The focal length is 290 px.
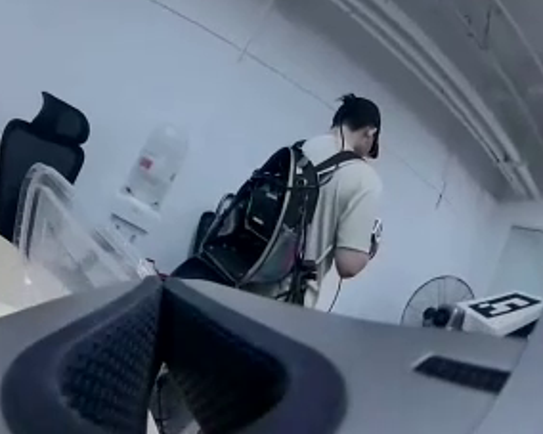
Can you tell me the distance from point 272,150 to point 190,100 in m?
0.68

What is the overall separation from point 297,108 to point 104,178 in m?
1.47

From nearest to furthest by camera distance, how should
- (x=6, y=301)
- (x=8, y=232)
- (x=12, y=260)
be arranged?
(x=6, y=301)
(x=12, y=260)
(x=8, y=232)

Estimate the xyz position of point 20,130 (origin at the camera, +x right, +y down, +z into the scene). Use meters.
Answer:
(-0.855, -0.267, 0.703)

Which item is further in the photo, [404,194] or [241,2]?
[404,194]

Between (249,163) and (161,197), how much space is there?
66.5 cm

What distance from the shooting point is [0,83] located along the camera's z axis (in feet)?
3.74

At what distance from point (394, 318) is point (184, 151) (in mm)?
2567

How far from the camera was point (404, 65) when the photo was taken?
2557 millimetres

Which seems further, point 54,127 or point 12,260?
point 54,127

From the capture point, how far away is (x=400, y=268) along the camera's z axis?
2.86 meters

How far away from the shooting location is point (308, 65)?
2.09 meters

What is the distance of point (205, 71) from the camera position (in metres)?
1.75

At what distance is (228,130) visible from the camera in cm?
189.3

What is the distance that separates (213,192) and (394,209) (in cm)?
166.2

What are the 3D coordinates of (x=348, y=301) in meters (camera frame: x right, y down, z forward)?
(0.666, 0.712, 2.623)

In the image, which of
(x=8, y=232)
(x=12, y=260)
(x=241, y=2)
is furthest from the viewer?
(x=241, y=2)

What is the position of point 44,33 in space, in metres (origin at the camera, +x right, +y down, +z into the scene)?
(-1.416, -1.184, 1.203)

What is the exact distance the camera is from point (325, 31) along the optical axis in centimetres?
212.1

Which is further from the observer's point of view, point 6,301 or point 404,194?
point 404,194

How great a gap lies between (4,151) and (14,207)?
9.11 inches

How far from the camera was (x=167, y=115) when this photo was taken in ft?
5.55

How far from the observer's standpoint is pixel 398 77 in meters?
2.53
